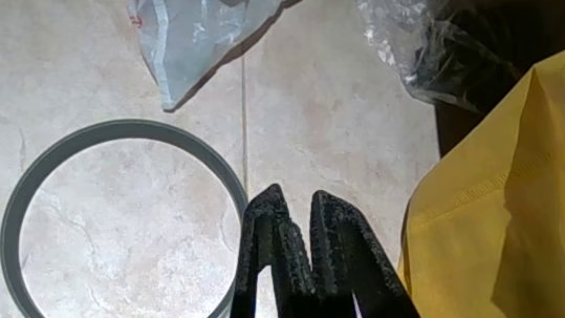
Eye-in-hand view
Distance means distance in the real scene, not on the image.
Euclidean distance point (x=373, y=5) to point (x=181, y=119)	26.1cm
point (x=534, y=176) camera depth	52.1cm
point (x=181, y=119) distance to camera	74.4cm
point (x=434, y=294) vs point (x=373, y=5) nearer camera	Point (x=434, y=294)
